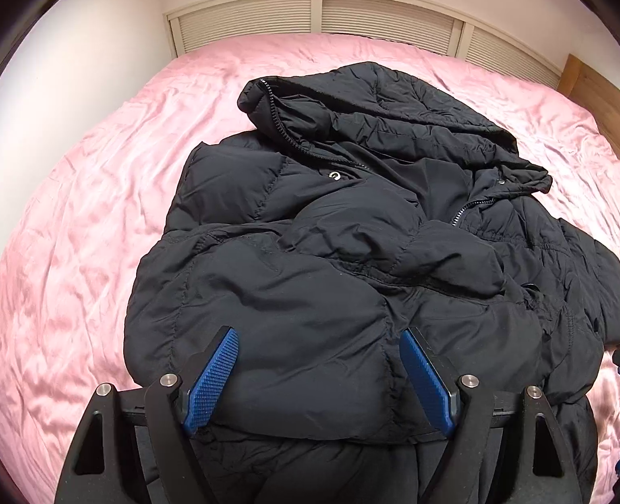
Between the surface at (340, 152) and the surface at (242, 272), the one more in the foreground is the surface at (242, 272).
From the camera's viewpoint, the closer of the surface at (406, 234) and the surface at (399, 413) is the surface at (399, 413).
The depth offset of the surface at (292, 100) relative to the surface at (363, 296) is 10.8 cm.
The distance separating the surface at (242, 272) and the surface at (331, 233) is roughly 5.7 cm.
In camera coordinates, the surface at (331, 233) has a depth of 15.0 cm.
